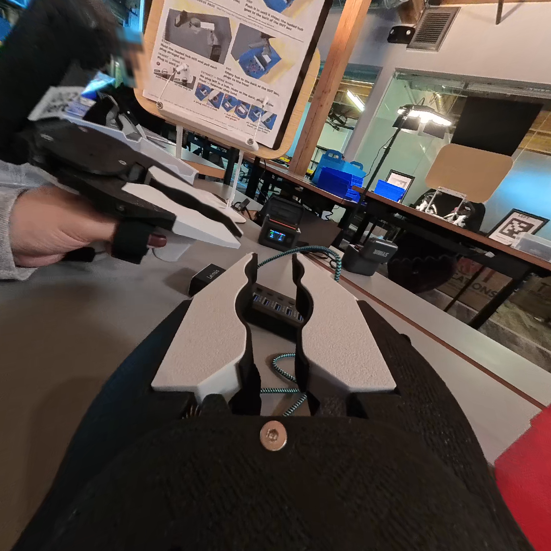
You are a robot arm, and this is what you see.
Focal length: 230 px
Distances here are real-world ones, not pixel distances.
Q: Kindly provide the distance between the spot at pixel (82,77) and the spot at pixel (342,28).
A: Estimated: 333 cm.
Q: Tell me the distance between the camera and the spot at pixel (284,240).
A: Maybe 46 cm.
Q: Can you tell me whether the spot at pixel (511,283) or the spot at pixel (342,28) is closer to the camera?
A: The spot at pixel (511,283) is the nearer one.
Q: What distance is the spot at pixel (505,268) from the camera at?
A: The spot at pixel (505,268) sits about 123 cm away.
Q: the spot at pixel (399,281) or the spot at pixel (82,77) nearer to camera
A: It's the spot at pixel (82,77).
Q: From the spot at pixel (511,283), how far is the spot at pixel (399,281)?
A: 62 cm or so.
